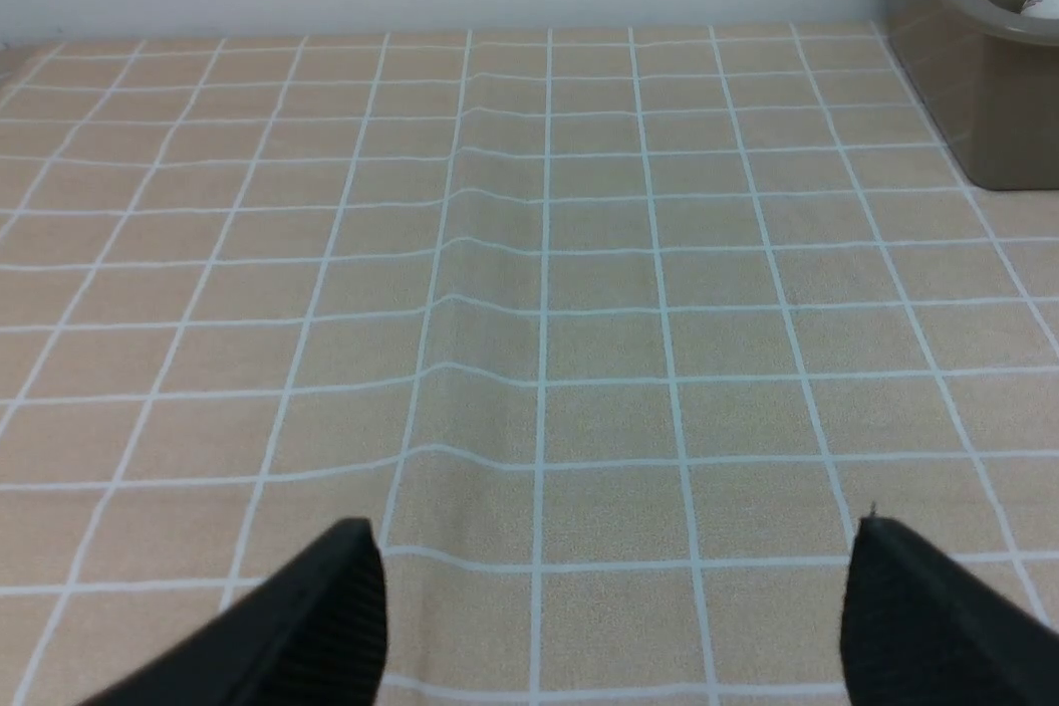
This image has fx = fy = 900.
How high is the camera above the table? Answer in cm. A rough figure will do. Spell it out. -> twenty-three centimetres
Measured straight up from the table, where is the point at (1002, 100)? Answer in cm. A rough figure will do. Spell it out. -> five centimetres
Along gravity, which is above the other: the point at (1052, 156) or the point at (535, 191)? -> the point at (1052, 156)
